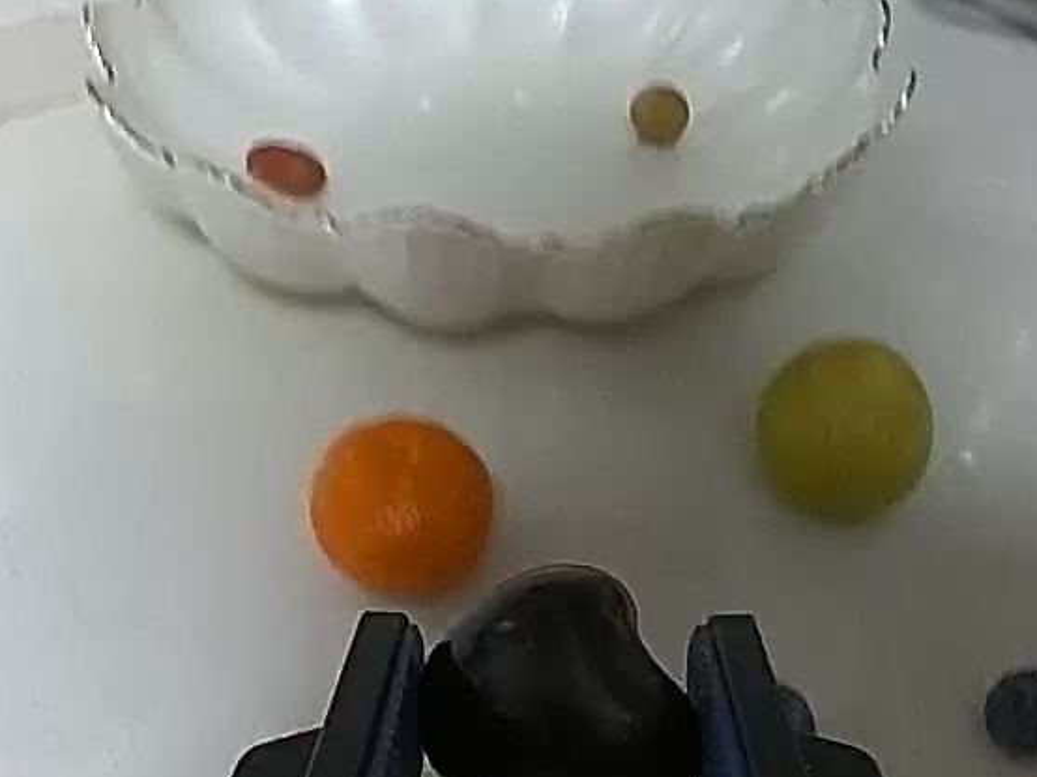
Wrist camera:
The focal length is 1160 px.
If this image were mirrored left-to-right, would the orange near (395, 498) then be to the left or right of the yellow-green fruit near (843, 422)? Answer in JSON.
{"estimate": "right"}

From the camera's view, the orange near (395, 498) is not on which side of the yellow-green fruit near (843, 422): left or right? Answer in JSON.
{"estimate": "right"}

